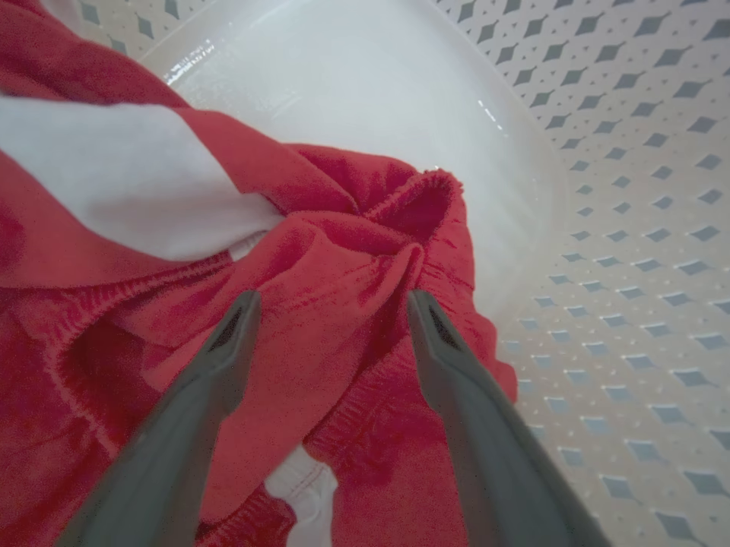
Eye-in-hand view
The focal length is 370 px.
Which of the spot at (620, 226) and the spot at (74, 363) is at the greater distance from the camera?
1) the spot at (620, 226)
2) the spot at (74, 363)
1
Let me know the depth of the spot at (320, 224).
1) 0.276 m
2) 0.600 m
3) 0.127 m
3
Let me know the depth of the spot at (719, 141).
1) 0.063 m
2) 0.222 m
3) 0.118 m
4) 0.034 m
3
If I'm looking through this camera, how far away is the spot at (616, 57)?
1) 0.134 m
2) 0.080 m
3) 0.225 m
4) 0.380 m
1
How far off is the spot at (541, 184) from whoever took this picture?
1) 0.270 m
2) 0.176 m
2
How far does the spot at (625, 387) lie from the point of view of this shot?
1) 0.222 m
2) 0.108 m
2
